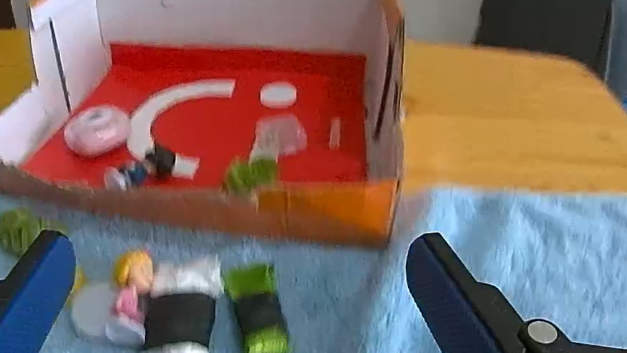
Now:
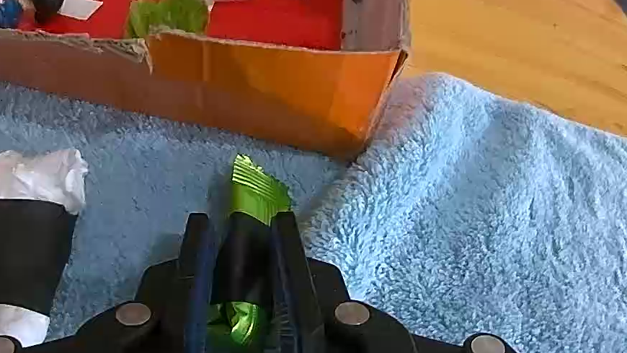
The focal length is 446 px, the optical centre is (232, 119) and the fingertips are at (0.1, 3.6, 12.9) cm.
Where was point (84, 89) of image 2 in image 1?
[205, 222]
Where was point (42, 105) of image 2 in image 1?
[174, 233]
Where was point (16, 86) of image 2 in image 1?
[151, 222]
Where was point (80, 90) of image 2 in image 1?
[202, 223]
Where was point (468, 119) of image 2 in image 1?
[459, 211]
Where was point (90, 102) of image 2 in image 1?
[208, 230]
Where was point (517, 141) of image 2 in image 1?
[498, 219]
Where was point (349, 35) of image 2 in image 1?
[372, 165]
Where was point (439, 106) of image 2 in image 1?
[436, 205]
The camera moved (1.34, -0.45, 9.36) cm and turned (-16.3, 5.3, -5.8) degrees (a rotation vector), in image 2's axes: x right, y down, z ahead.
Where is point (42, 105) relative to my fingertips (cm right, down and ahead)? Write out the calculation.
In image 1: (174, 233)
Lens distortion: too large to triangulate
Estimated depth ≈ 16.1 cm
Right of the camera ≈ -7.3 cm
Down from the camera ≈ -0.5 cm
Offset = (right, down, depth) - fingertips = (-7.3, -0.5, 16.1) - (0.1, 3.6, 12.9) = (-7.4, -4.1, 3.2) cm
Would closing now pinch that exact spot? no
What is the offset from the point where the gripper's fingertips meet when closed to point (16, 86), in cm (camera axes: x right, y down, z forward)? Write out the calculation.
In image 1: (151, 222)
Lens distortion: too large to triangulate
Estimated depth ≈ 16.5 cm
Right of the camera ≈ -8.7 cm
Down from the camera ≈ -1.3 cm
Offset = (right, down, depth) - fingertips = (-8.7, -1.3, 16.5) - (0.1, 3.6, 12.9) = (-8.8, -4.9, 3.6) cm
Would closing now pinch that exact spot? no
